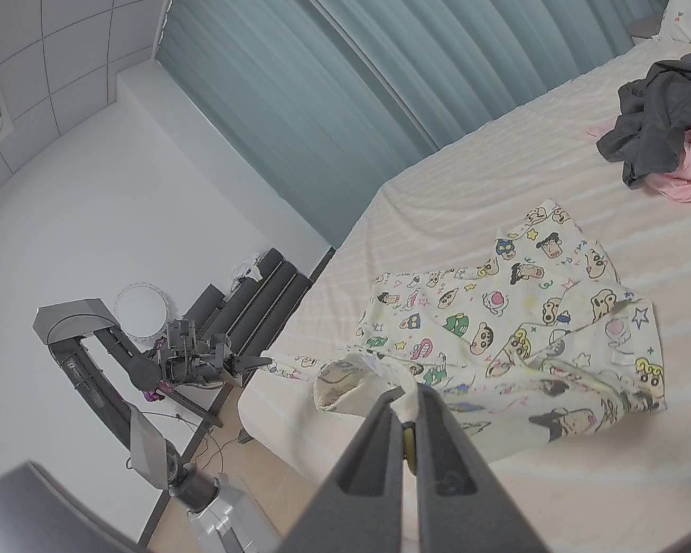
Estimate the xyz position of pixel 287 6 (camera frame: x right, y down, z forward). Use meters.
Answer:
(-0.475, -1.704, 1.290)

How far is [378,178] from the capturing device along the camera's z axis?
6.712ft

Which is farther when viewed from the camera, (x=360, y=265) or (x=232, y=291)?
(x=232, y=291)

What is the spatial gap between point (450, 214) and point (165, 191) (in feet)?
8.120

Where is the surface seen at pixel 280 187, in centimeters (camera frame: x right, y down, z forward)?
(-64.7, -84.6, 259.0)

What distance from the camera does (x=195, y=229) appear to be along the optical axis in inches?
91.77

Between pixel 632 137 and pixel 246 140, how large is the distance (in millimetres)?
2698

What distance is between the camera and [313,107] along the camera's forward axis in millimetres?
1792

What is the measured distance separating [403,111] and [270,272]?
5.853ft

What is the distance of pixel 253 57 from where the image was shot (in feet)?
5.465

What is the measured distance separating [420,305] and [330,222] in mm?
2209

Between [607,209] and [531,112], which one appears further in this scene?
[531,112]

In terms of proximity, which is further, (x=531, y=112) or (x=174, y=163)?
(x=174, y=163)

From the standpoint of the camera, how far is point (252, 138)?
89.76 inches

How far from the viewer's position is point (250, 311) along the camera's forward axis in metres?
2.386

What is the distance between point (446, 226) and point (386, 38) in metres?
1.338

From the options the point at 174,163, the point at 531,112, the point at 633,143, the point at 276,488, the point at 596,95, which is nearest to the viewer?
the point at 633,143

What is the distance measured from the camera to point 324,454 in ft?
1.566

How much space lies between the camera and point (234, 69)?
71.30 inches

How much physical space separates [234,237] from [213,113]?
1198 mm

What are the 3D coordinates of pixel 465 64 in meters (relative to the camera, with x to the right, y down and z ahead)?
(0.624, -1.172, 1.146)

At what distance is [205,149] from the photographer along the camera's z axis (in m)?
2.342

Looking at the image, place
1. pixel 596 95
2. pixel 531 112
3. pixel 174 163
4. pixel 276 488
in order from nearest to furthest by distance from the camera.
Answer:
pixel 596 95
pixel 531 112
pixel 276 488
pixel 174 163
